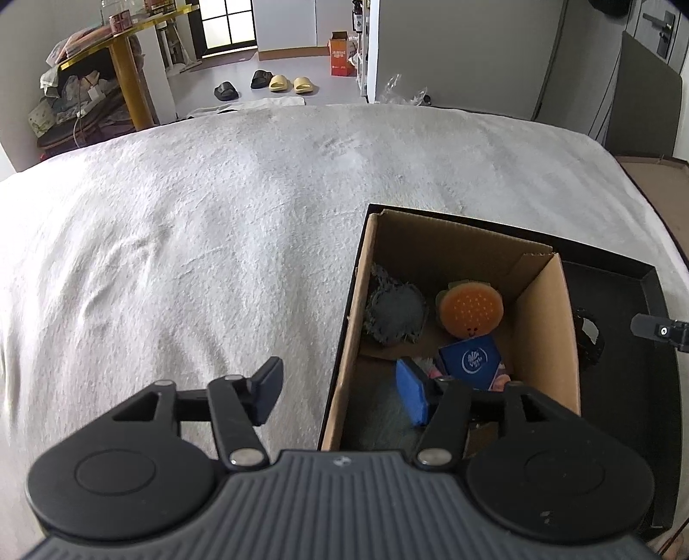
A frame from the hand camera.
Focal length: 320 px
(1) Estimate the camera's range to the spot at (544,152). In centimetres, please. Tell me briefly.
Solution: About 45.2 cm from the camera.
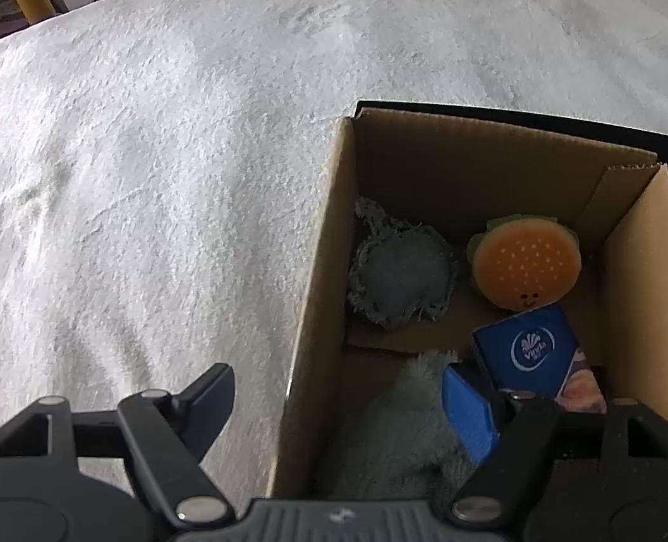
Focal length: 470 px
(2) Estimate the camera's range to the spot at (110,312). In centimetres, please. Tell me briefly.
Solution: About 26.4 cm from the camera.
